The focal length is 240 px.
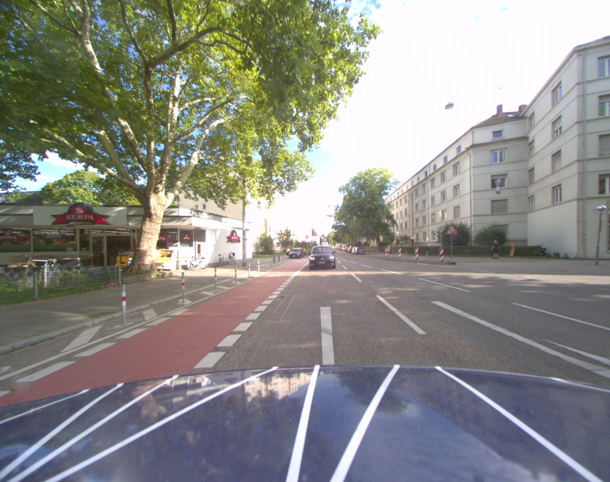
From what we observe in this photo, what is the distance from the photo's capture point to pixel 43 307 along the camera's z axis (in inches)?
293

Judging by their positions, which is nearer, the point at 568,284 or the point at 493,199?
the point at 568,284

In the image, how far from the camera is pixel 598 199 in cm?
1690

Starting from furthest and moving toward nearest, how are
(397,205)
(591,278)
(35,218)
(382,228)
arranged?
1. (397,205)
2. (382,228)
3. (35,218)
4. (591,278)

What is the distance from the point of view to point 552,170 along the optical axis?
2095 centimetres

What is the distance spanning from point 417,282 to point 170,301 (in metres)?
9.52

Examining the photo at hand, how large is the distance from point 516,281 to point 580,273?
17.2 feet

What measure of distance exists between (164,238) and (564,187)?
31979 millimetres

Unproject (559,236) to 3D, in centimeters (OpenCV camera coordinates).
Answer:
(2277, -38, 1972)

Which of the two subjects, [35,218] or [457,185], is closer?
[35,218]

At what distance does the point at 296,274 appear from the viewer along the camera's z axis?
1489 cm

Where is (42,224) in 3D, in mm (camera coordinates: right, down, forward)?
(-13841, -853, 13310)

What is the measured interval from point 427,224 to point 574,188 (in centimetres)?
2397

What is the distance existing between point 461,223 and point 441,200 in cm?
686

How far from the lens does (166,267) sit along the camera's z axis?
15179mm

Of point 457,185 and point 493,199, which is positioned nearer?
point 493,199

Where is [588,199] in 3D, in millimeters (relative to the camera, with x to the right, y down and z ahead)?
(22122, -3209, 17190)

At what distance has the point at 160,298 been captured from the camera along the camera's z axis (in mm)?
8624

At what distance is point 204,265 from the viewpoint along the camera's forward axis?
56.8ft

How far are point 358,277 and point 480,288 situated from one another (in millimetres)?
5412

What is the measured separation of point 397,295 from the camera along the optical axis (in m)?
7.55

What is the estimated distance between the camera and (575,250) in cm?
1768

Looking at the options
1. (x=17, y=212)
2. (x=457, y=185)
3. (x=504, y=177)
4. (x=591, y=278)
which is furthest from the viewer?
(x=457, y=185)
